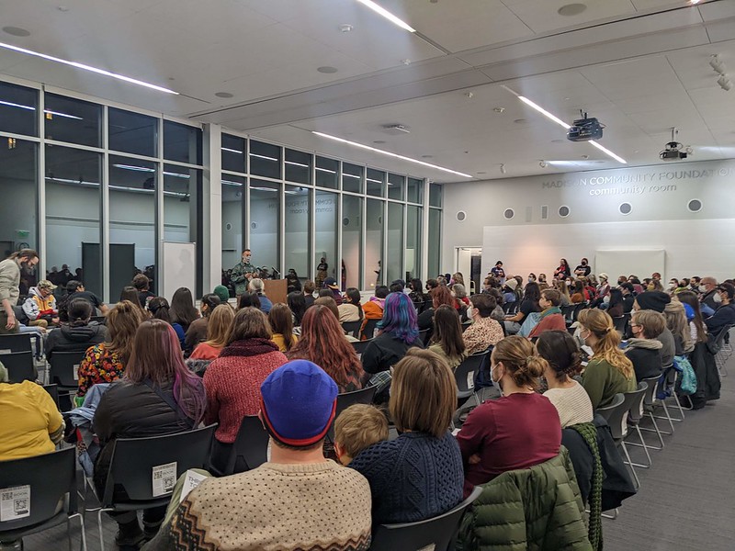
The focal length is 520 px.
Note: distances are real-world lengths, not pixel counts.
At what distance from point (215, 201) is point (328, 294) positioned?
525 centimetres

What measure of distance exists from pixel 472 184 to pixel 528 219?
7.67 ft

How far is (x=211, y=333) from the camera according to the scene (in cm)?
369

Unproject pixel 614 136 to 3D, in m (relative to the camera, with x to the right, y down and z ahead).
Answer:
(5.36, -3.03, 11.29)

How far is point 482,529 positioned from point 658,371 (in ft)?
10.0

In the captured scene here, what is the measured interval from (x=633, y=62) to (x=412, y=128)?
15.1 ft

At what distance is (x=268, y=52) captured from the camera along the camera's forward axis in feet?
22.1

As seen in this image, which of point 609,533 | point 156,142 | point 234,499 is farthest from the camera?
point 156,142

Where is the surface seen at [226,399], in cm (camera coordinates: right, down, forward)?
(-73, 65, 270)

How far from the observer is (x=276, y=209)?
41.4 ft

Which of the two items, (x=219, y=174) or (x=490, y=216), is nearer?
(x=219, y=174)

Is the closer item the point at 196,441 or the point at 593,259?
the point at 196,441

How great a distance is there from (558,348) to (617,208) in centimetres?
1450

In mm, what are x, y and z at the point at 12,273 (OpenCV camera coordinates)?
(-4356, -28, 6371)

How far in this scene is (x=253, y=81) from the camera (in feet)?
25.9

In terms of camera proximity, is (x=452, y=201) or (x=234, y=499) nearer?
(x=234, y=499)

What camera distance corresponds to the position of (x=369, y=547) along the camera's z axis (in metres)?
1.45

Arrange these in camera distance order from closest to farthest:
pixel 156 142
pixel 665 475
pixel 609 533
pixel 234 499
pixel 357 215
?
pixel 234 499 < pixel 609 533 < pixel 665 475 < pixel 156 142 < pixel 357 215

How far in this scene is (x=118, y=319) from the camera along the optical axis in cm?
307

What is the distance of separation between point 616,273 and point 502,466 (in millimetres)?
14697

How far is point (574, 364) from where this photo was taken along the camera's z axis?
2.59 meters

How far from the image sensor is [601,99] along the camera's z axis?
8.68 meters

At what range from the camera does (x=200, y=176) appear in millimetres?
10734
